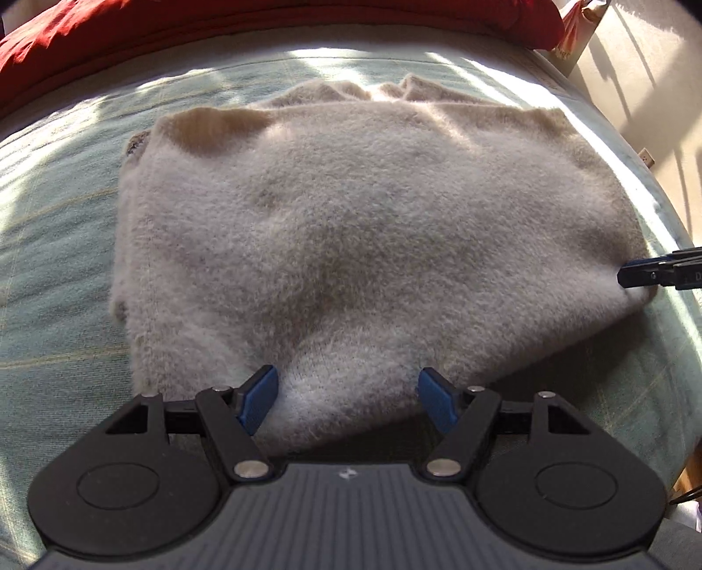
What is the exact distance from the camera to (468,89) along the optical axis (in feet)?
1.209

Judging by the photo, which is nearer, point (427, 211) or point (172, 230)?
point (172, 230)

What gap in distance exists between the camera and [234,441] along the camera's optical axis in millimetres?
70

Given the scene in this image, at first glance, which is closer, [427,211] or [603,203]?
[427,211]

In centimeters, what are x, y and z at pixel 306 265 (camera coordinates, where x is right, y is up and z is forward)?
(-2.2, 1.6, 17.2)

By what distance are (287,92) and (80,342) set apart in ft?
0.932

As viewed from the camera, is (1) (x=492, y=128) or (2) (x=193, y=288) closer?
(2) (x=193, y=288)

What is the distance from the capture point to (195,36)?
0.359m

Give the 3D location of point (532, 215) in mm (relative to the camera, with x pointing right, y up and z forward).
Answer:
(143, 63, 220)

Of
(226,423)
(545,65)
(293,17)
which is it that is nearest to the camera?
(226,423)

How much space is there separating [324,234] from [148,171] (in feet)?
0.450

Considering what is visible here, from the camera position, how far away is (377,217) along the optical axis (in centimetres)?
18.8

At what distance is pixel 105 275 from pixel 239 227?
11.4 cm

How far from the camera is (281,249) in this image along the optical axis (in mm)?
175

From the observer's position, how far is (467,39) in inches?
19.72

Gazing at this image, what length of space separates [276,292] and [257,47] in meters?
0.419

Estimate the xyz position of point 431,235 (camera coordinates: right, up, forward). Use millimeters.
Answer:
(50, 36, 190)

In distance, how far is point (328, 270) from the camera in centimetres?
17.3

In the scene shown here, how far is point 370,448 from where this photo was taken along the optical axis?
0.156 meters

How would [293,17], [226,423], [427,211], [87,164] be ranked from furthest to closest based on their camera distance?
[293,17]
[87,164]
[427,211]
[226,423]

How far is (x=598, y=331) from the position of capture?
0.189 m

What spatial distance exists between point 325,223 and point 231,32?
47.1cm

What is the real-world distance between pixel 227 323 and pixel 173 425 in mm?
75
